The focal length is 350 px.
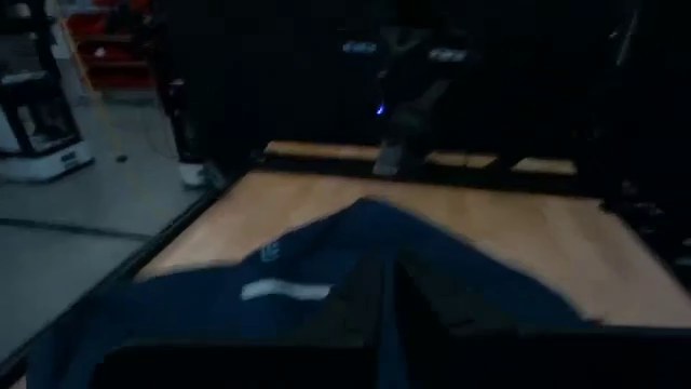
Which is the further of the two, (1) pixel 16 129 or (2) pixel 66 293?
(1) pixel 16 129

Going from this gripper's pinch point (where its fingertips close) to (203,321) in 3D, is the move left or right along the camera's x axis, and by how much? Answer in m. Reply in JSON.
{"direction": "left", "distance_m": 0.131}

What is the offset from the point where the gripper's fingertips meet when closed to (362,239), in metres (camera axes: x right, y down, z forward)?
(0.007, 0.032, 0.322)

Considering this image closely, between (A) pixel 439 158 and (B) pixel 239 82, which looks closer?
(A) pixel 439 158

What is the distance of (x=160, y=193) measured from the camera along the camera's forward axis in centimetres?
261.3

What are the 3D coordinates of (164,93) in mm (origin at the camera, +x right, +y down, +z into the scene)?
(-1237, -702, 2343)

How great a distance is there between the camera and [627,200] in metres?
0.659

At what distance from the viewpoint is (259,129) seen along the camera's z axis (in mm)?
1351

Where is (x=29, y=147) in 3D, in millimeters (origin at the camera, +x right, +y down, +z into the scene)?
(-2559, -402, 2780)

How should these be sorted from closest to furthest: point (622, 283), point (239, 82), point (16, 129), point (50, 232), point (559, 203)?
point (622, 283)
point (559, 203)
point (239, 82)
point (50, 232)
point (16, 129)

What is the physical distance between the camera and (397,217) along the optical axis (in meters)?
0.411

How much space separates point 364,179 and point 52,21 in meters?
3.294

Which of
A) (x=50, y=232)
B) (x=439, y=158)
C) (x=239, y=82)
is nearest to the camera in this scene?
(x=439, y=158)

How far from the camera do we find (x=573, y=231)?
585 millimetres

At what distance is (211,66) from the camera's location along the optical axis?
1317mm

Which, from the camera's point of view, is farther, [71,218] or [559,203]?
[71,218]

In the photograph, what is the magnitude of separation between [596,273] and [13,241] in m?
2.893

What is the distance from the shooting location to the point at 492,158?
0.858 m

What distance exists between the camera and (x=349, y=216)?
441 mm

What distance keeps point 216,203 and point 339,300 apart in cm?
68.0

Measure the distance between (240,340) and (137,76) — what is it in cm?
480.8

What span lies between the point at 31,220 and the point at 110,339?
2.812m

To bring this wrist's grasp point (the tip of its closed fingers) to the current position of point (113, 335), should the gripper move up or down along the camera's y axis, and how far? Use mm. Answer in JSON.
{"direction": "down", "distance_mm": 89}

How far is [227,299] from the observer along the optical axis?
0.312 metres

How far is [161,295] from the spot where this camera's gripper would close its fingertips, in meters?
0.272

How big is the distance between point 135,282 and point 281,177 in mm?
494

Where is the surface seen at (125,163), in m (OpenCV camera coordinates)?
(-1.992, -0.303, 3.109)
